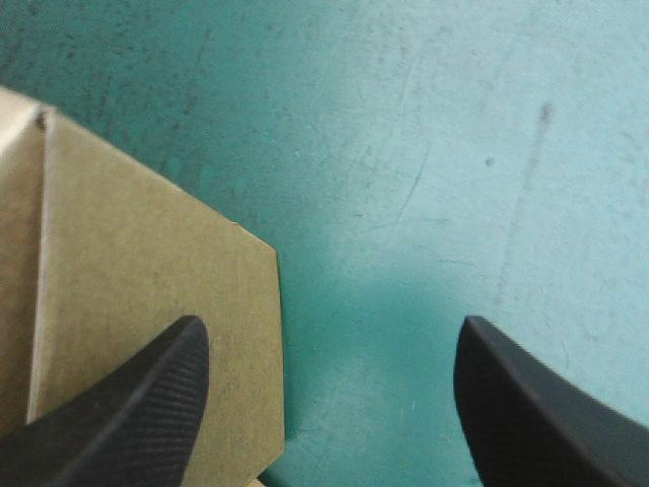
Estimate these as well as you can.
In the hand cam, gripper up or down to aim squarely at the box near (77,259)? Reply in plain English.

Shift up.

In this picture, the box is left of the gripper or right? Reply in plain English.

Left, as far as I can tell.

